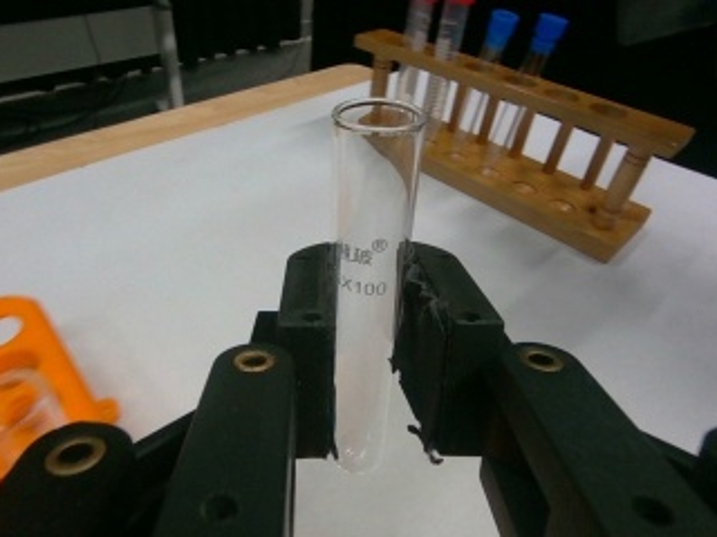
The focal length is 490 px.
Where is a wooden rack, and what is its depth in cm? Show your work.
Location: (585, 213)
Edge pixels: (485, 203), (527, 77)
Apparent size = sqrt((527 - 485)^2 + (203 - 77)^2) = 133 px
Real size: about 8.9 cm
Depth = focal length * real size / apparent size = 490 * 8.9 / 133 = 32.8 cm
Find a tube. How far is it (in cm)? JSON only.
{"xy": [366, 260], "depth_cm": 7.9}
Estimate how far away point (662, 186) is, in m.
0.402
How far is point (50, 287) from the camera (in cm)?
27.5
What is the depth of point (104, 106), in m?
1.885
